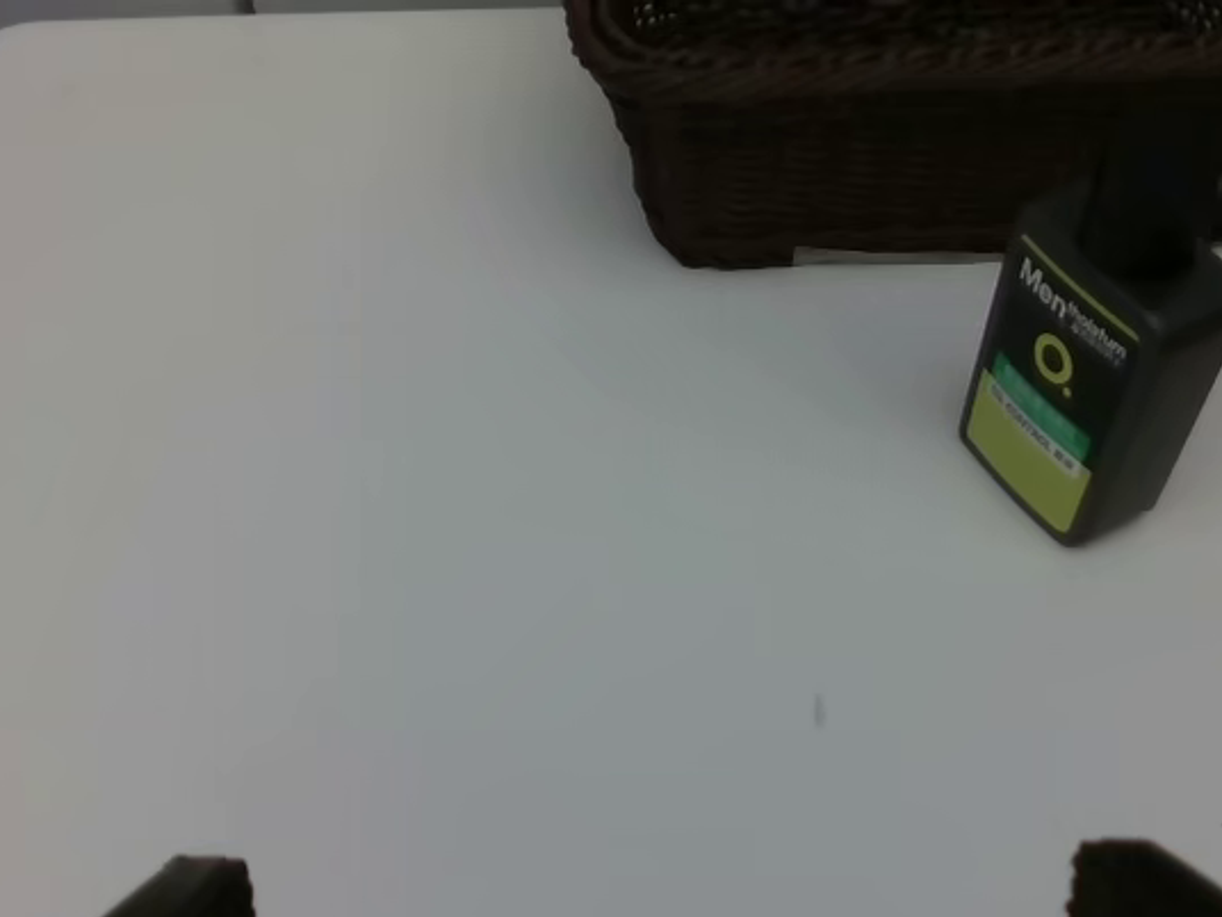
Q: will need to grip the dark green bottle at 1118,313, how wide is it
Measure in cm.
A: 6.4cm
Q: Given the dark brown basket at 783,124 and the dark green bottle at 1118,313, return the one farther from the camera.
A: The farther one is the dark brown basket.
